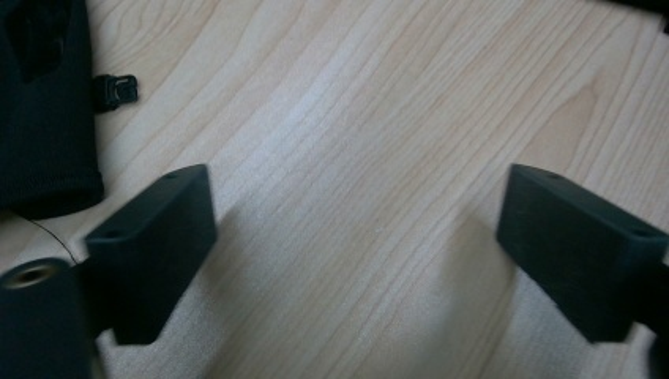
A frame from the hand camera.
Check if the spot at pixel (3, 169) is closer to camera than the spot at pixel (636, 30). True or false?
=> True.
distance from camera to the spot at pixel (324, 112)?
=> 4.6 in.
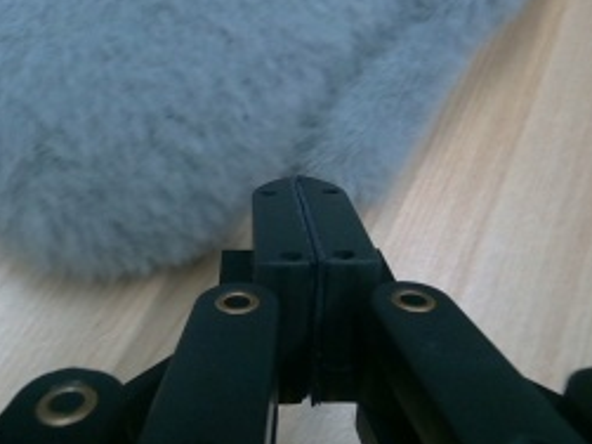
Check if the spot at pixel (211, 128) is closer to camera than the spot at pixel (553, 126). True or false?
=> True.
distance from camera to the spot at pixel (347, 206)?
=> 3.8 in.
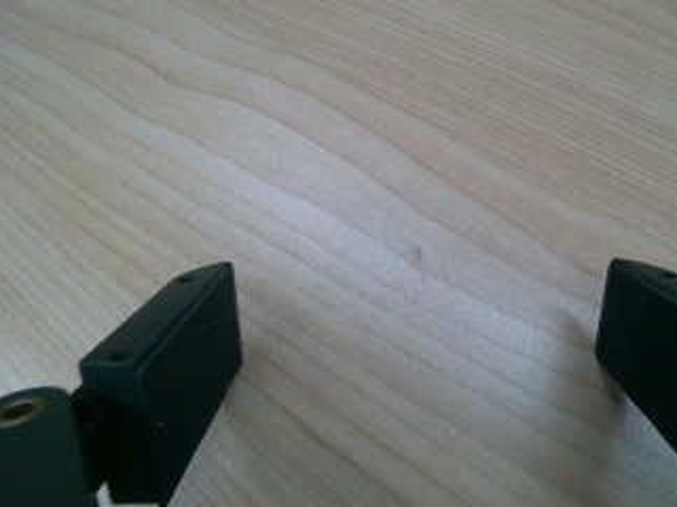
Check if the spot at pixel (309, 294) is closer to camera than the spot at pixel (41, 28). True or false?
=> True.
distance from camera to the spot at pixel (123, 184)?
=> 5.1 in.
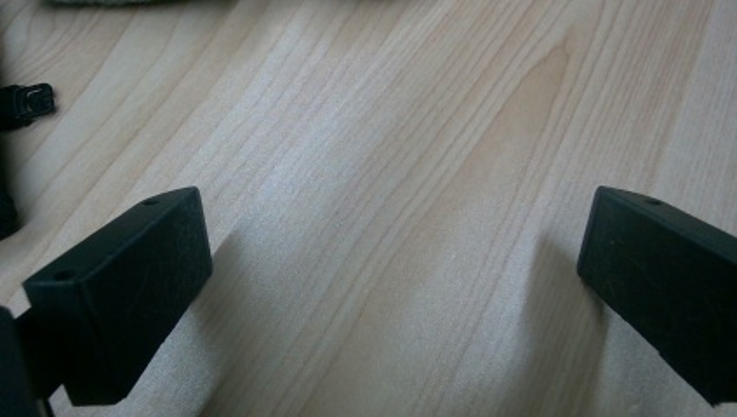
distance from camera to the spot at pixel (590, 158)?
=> 4.2 in.
